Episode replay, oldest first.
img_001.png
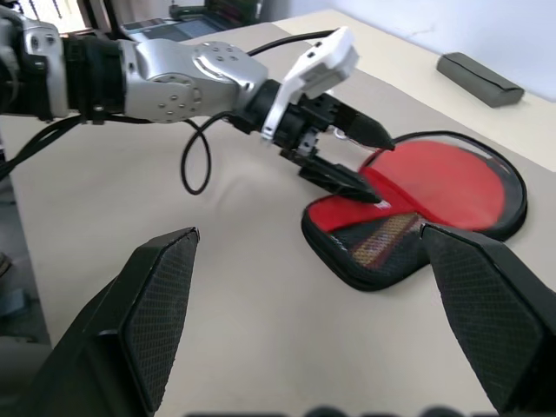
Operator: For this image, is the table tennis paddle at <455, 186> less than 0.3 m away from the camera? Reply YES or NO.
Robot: NO.
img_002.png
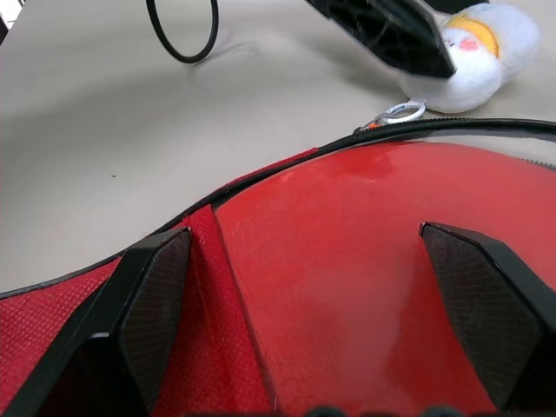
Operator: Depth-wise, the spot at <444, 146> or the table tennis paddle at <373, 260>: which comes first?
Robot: table tennis paddle at <373, 260>
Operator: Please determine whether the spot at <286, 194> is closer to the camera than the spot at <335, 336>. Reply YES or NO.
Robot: NO.
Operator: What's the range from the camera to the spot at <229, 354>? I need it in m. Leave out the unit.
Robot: 0.08
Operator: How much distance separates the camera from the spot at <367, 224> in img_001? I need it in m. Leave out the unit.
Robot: 0.36
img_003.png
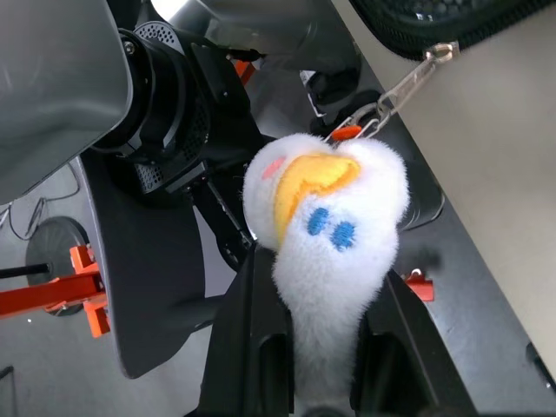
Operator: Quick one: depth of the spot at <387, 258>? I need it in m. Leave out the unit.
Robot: 0.07
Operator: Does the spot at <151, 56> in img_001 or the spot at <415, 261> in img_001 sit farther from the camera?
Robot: spot at <415, 261> in img_001
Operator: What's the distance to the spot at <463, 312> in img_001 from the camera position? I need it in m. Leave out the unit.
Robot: 0.08
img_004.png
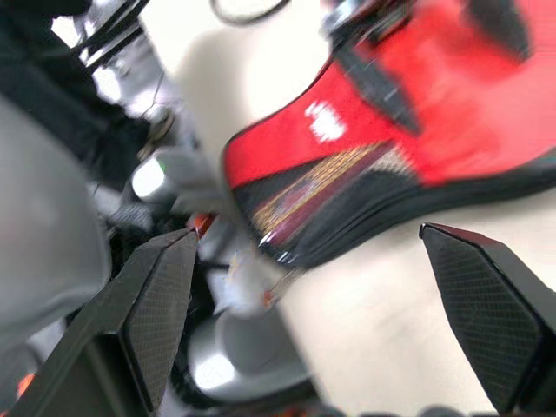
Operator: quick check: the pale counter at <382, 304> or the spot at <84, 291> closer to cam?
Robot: pale counter at <382, 304>
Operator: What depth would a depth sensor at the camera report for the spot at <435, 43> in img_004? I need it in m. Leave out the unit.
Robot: 0.21
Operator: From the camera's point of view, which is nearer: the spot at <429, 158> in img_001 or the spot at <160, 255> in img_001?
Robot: spot at <160, 255> in img_001
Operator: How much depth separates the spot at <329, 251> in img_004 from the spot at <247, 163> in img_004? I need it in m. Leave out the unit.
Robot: 0.04
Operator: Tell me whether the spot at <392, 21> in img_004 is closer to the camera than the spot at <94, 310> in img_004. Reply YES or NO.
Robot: NO.
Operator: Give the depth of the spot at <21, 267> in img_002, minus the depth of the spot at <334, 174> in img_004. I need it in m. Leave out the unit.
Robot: -0.08
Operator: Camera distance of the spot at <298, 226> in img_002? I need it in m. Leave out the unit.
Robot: 0.11
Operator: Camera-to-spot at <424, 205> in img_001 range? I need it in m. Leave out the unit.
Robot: 0.38
